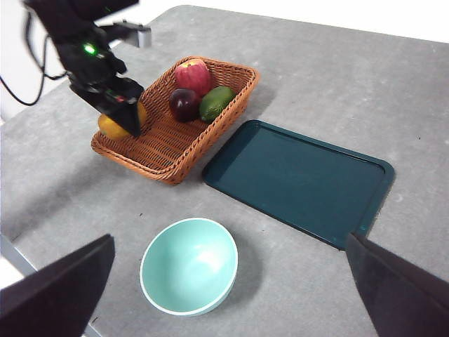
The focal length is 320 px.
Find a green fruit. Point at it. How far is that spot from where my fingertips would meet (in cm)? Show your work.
Where the fingertips would meet: pixel (232, 243), depth ≈ 12.3 cm
Green fruit: pixel (215, 102), depth ≈ 55.9 cm
Ahead = object depth − fingertip depth = 55.9 − 12.3 = 43.6 cm
Right of the fingertips ≈ -2.7 cm
Down from the fingertips ≈ -14.4 cm
Total distance = √(ahead² + right² + down²) = √(43.6² + (-2.7)² + (-14.4)²) = 46.0 cm
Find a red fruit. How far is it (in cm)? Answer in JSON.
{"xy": [193, 74], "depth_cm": 60.3}
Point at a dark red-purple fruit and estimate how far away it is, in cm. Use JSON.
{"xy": [184, 102], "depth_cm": 57.2}
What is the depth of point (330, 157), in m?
0.507
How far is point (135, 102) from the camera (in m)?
0.481
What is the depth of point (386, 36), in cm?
69.2
